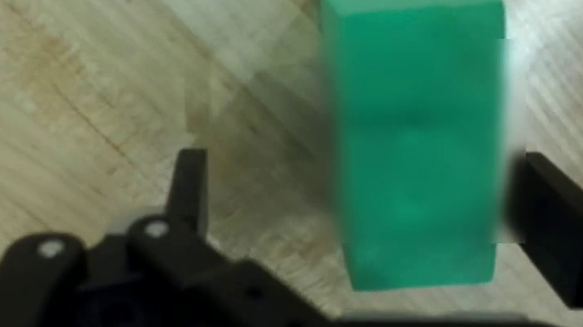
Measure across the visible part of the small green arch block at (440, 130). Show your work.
True span ≈ 4.0 cm
Edges: (335, 137), (503, 126)
Span in pixels = sqrt((503 - 335)^2 + (137 - 126)^2) = 168 px
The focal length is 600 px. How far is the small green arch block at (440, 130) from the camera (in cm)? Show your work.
Depth = focal length * true span / span in pixels = 600 * 4.0 / 168 = 14.3 cm
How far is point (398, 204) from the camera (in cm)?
15.0
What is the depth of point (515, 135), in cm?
18.2
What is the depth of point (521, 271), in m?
0.20
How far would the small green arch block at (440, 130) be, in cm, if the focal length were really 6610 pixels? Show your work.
Depth = focal length * true span / span in pixels = 6610 * 4.0 / 168 = 157.4 cm
